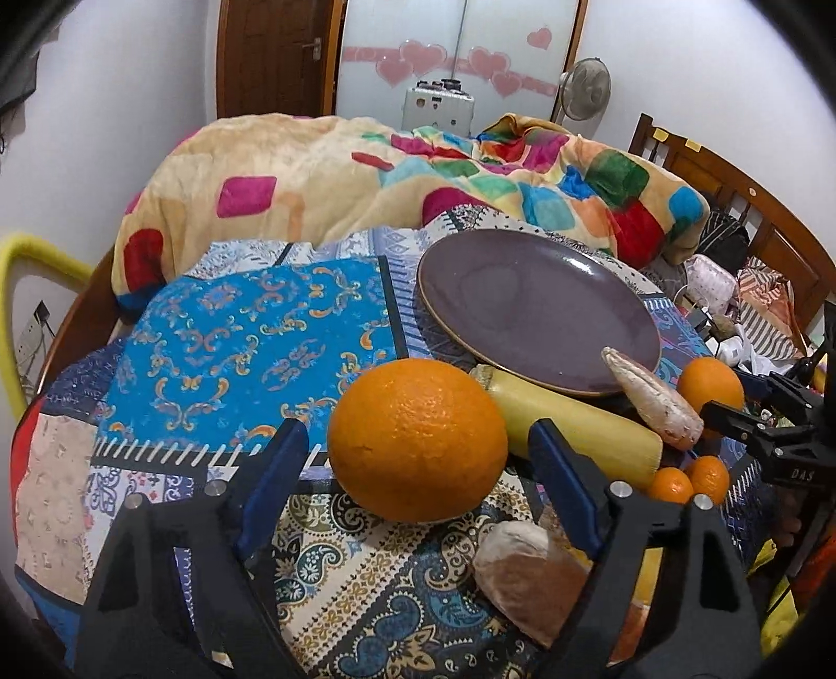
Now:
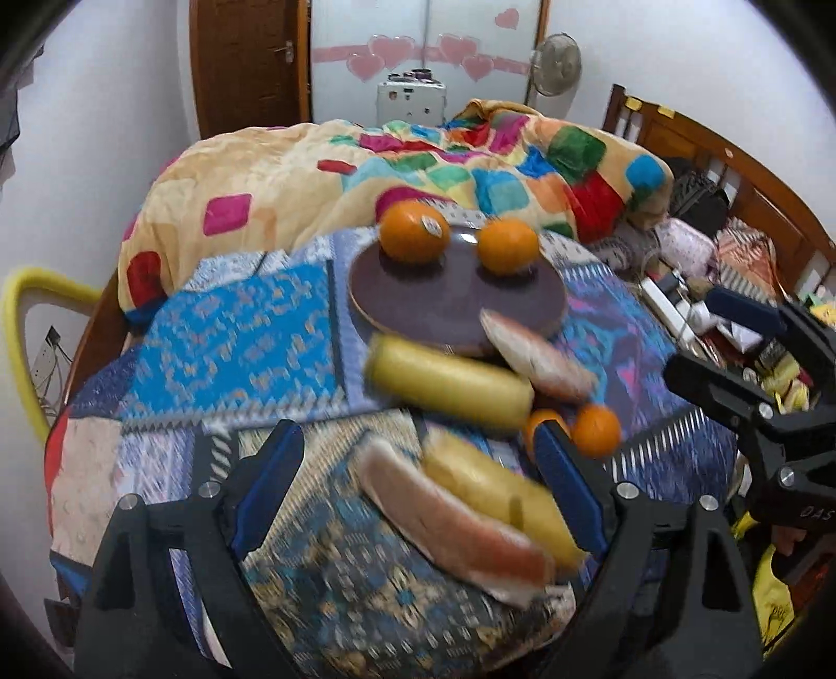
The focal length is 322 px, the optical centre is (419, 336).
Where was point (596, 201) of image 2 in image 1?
[638, 229]
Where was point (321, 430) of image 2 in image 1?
hidden
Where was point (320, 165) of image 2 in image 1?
[355, 156]
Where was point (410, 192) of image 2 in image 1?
[461, 196]
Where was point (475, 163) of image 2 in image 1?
[519, 176]
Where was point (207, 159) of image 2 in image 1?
[229, 135]
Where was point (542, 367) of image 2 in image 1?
[675, 416]
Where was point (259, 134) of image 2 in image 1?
[284, 121]
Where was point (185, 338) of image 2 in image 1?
[185, 336]
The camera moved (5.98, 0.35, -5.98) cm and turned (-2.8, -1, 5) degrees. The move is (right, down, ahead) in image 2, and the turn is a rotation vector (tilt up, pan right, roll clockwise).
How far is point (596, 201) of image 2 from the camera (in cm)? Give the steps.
Same point in image 1: (638, 229)
Lens distortion: too large to triangulate
Depth ≈ 55.6 cm
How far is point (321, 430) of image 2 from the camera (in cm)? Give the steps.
Same point in image 1: hidden, so can't triangulate
Depth ≈ 19.2 cm
